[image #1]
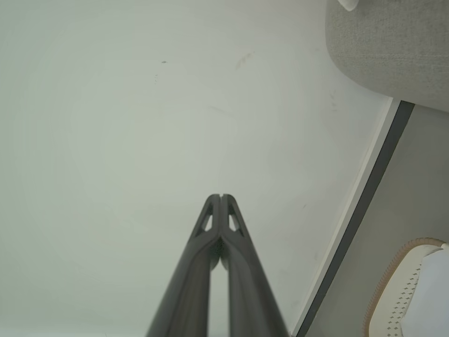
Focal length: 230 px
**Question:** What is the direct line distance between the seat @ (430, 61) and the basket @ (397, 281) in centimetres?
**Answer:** 41.1

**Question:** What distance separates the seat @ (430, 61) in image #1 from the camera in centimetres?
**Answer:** 19.4

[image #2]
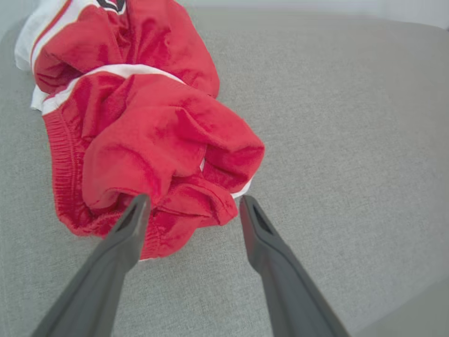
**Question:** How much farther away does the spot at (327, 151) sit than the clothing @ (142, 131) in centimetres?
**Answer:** 15.6

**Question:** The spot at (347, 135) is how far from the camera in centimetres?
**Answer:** 31.3

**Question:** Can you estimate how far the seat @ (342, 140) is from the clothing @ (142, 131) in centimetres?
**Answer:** 26.3

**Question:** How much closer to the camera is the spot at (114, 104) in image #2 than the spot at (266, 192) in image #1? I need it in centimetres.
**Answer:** 47.6

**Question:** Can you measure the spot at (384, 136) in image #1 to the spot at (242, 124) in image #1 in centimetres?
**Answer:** 36.5

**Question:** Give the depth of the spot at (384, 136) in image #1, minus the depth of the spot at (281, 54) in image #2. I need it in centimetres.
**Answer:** 22.6

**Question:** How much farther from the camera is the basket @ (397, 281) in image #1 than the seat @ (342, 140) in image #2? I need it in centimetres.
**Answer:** 10.8

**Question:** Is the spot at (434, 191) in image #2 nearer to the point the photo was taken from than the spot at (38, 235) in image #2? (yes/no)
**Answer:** No.

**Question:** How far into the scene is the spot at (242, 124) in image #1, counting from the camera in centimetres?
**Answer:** 55.2

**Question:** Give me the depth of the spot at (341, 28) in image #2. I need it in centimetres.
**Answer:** 42.6

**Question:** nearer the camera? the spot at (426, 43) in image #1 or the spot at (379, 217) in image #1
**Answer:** spot at (426, 43) in image #1

